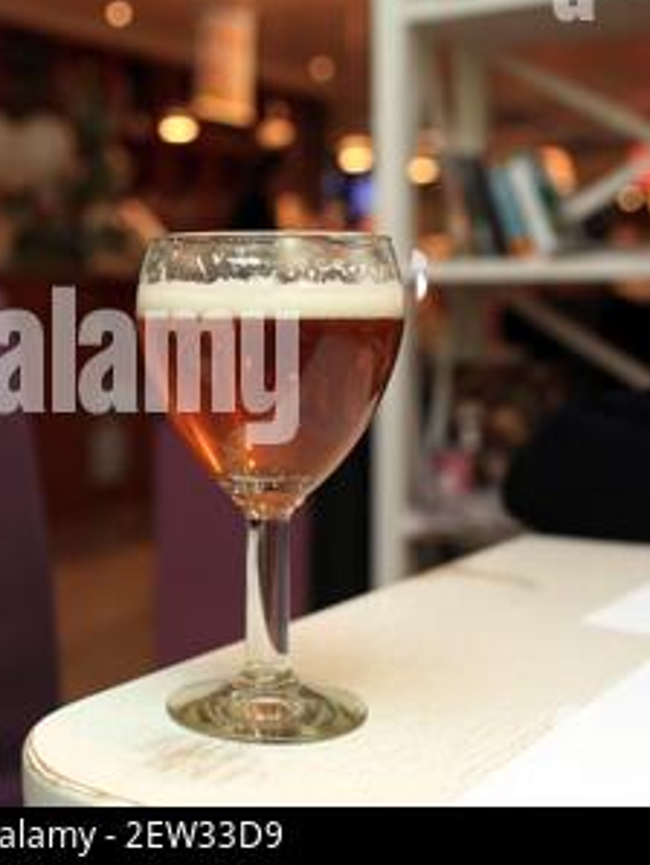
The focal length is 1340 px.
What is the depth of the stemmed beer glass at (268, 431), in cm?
53.5
